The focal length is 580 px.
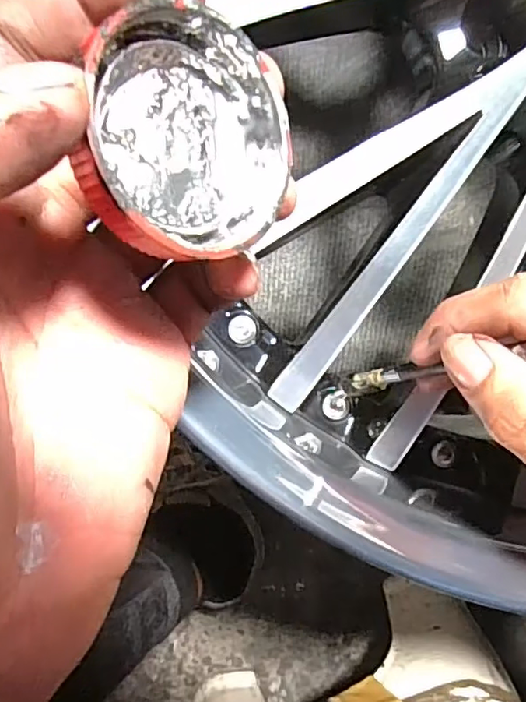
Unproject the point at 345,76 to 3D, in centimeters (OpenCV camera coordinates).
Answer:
(6.4, -21.0, 44.0)

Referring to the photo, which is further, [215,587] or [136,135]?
[215,587]

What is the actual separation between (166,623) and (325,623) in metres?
0.316

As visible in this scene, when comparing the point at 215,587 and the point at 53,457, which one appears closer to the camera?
the point at 53,457

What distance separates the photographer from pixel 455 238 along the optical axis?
10.04 inches

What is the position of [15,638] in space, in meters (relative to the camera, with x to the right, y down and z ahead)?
(-0.044, 0.052, 0.104)

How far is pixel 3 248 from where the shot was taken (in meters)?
0.116

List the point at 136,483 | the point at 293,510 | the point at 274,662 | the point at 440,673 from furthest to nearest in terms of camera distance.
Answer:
the point at 274,662, the point at 440,673, the point at 293,510, the point at 136,483

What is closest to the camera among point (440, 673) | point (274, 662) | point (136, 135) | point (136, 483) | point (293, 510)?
point (136, 135)

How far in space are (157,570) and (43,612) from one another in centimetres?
33.2

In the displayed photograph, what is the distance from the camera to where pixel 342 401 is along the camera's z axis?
10.65 inches

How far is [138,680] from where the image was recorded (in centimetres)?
65.1

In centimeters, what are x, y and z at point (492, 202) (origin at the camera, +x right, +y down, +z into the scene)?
(10.2, -6.6, 25.4)

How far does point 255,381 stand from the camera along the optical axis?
26.3 cm

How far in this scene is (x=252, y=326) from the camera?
0.876 ft

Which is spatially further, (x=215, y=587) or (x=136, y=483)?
(x=215, y=587)

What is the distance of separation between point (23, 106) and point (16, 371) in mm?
57

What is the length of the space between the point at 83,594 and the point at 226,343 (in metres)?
0.156

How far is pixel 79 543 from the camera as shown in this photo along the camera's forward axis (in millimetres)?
118

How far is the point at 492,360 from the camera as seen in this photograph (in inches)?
6.93

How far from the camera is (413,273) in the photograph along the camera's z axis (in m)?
0.260

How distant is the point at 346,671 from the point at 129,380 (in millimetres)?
648
